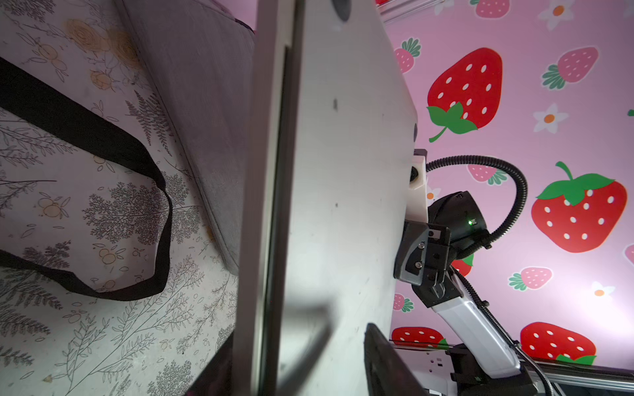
how much further does the gripper need to advance to be level with the black strap at <103, 150>
(Unit: centimetres)
=> 16.2
Tell me the sideways offset of the black strap at <103, 150> relative to the end effector. (Unit: centimetres)
=> 20.9 left
How far above or below the gripper's pointing line is the black strap at <103, 150> in the wrist camera image (centimetres)?
=> 3.3 up
